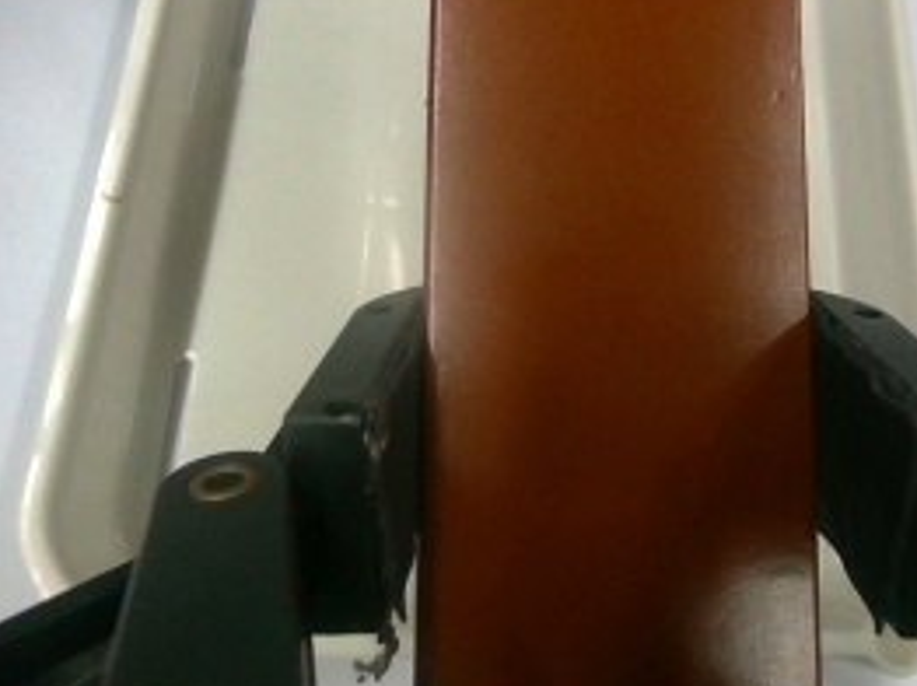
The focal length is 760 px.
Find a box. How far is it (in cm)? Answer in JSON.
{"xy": [621, 246], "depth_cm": 8.4}
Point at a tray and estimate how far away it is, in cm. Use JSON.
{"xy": [127, 330], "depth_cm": 16.4}
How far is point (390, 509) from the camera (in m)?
0.072
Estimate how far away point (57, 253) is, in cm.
18.5
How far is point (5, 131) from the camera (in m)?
0.190
